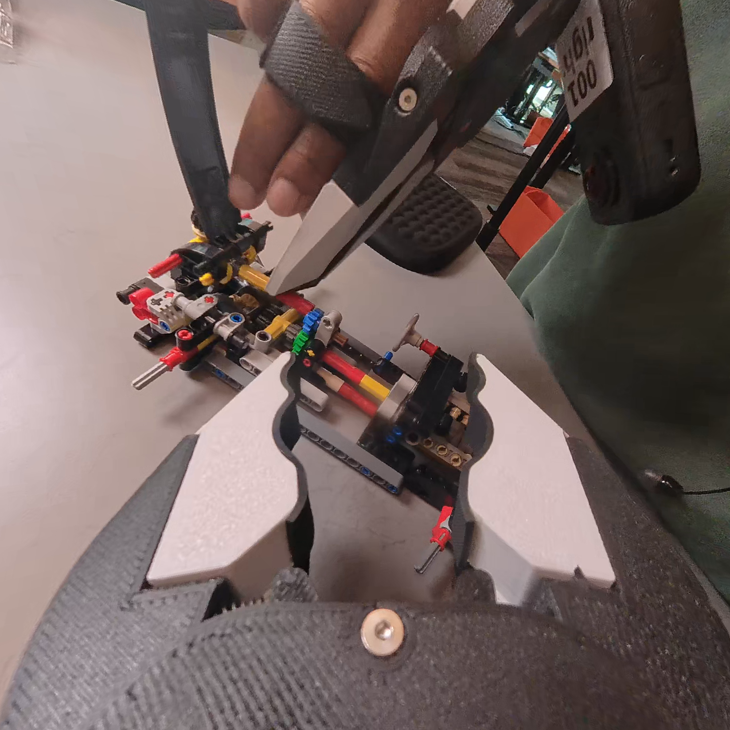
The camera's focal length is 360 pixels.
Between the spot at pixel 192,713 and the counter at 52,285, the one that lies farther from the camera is the counter at 52,285.
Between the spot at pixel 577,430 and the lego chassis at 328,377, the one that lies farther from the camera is the spot at pixel 577,430.
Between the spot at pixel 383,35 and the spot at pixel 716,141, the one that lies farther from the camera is the spot at pixel 716,141.
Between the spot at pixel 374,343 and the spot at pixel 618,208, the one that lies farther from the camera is the spot at pixel 374,343.
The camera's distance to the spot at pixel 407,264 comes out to 314 millimeters.
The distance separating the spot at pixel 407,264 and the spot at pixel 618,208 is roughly 181 millimeters.
